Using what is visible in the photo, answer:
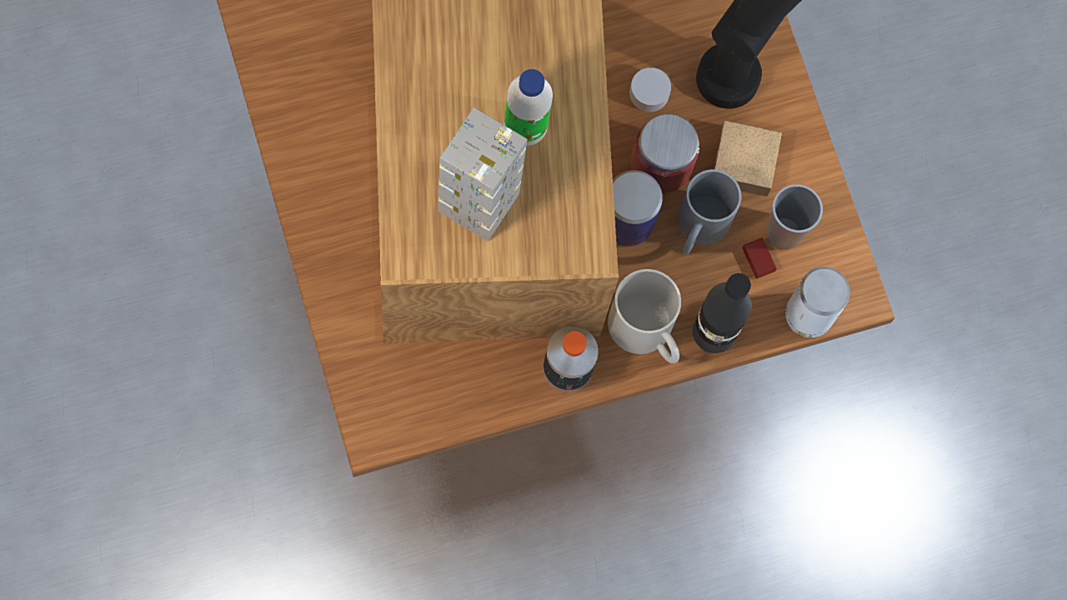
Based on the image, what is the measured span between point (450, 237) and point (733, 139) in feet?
1.678

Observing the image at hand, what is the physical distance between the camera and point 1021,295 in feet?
12.020

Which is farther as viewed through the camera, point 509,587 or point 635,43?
point 509,587

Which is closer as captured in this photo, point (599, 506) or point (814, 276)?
point (814, 276)

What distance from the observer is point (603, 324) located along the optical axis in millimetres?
2895

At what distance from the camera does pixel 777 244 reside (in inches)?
117.54

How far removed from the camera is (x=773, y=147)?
3.003 m

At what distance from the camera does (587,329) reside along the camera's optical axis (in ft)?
9.569

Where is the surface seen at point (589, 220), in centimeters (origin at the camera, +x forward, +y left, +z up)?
(269.9, -6.9, 9.7)

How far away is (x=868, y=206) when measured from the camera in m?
3.692

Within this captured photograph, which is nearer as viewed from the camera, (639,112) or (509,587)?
(639,112)

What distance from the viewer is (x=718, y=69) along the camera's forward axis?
9.818 ft

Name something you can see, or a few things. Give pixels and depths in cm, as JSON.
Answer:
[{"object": "box", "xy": [481, 173], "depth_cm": 249.7}, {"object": "can", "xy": [817, 302], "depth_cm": 285.6}]

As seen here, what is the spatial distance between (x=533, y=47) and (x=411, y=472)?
993mm

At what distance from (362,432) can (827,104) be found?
1214 mm

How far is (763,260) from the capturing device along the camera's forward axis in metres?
2.979

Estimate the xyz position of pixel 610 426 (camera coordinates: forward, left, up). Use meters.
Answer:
(3.567, -0.125, -0.204)

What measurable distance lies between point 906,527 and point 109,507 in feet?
4.176
